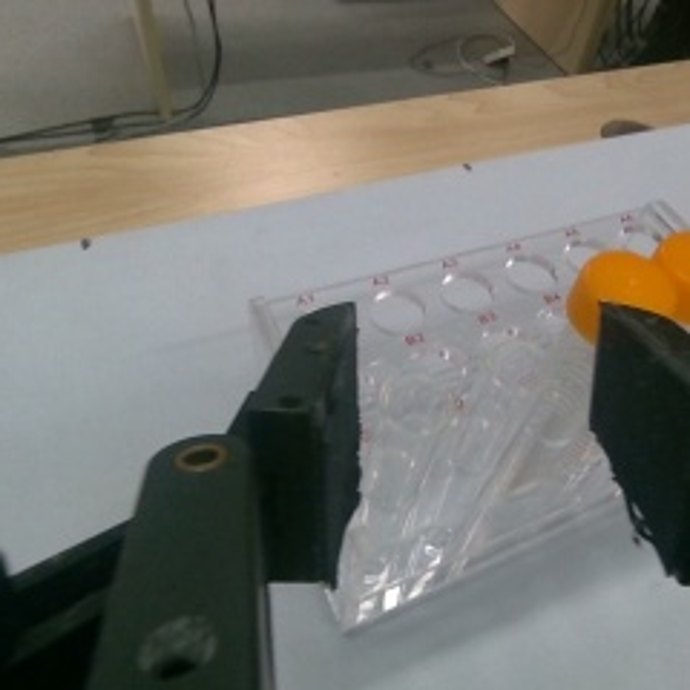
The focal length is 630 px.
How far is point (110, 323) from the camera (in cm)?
25.7
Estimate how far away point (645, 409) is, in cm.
9.0
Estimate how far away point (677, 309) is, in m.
0.137
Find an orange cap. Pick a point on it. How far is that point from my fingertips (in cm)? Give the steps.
Where the fingertips would meet: at (468, 356), depth ≈ 11.2 cm
Orange cap: at (622, 280), depth ≈ 12.9 cm
Ahead = object depth − fingertip depth = 12.9 − 11.2 = 1.7 cm
Right of the fingertips ≈ 3.3 cm
Down from the fingertips ≈ -1.5 cm
Straight-line distance = √(ahead² + right² + down²) = √(1.7² + 3.3² + (-1.5)²) = 4.0 cm
